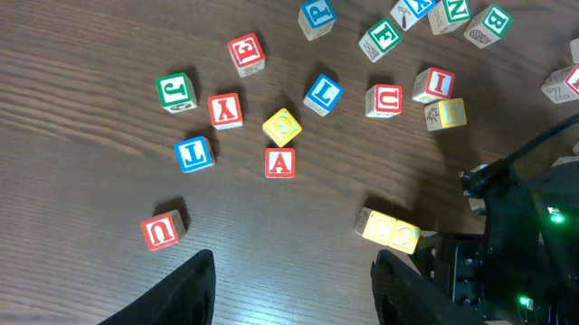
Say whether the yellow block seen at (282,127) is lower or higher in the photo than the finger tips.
higher
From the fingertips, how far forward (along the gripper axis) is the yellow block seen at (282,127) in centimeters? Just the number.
21.8
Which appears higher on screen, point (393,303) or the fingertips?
the fingertips
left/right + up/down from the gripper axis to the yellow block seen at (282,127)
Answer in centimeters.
left: 0.9, down: 2.9
